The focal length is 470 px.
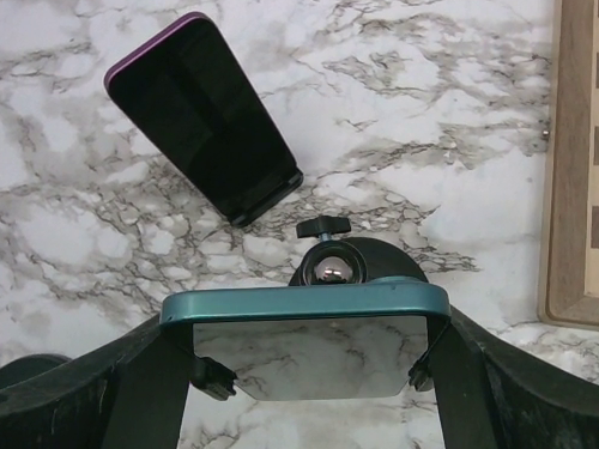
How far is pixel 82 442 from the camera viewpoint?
0.082 meters

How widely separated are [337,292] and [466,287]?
0.862 ft

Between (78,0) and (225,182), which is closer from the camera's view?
(225,182)

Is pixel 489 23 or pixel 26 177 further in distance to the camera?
pixel 26 177

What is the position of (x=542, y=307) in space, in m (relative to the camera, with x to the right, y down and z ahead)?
(0.169, 0.057, 0.313)

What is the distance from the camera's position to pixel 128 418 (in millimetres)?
99

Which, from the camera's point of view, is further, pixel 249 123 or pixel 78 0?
pixel 78 0

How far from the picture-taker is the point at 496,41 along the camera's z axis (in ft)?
1.289

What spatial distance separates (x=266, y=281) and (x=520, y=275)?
19.3cm

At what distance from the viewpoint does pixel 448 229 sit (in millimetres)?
357

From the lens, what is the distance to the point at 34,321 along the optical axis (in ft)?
1.337

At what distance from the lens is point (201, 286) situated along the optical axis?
0.385m

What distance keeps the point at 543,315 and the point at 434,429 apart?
110 millimetres

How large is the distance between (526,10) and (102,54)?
39.2cm

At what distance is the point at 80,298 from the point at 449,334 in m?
0.366

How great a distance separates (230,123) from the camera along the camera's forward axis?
31.7cm

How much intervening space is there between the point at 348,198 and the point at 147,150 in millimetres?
187

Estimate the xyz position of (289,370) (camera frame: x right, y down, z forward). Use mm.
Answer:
(-4, 53, 167)

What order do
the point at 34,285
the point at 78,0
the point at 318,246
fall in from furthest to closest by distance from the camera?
the point at 78,0 > the point at 34,285 > the point at 318,246

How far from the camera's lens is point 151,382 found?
0.111 metres

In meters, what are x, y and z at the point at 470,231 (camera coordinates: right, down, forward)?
(0.131, 0.006, 0.352)

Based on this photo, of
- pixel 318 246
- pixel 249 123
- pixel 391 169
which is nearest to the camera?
pixel 318 246

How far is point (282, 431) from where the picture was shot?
0.340 meters
